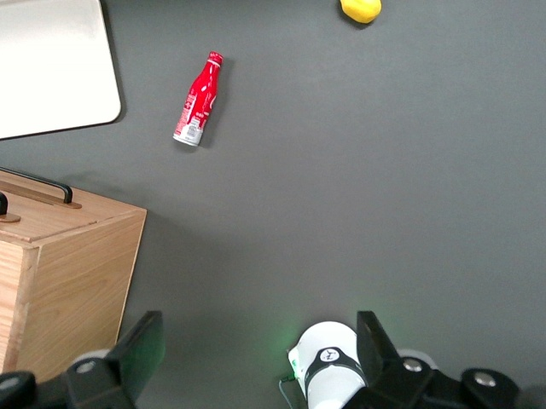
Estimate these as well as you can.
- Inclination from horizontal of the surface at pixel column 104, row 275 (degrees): 89 degrees
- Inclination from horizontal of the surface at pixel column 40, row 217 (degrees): 90 degrees
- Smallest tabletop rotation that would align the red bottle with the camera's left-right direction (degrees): 70 degrees
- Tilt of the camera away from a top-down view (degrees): 8 degrees
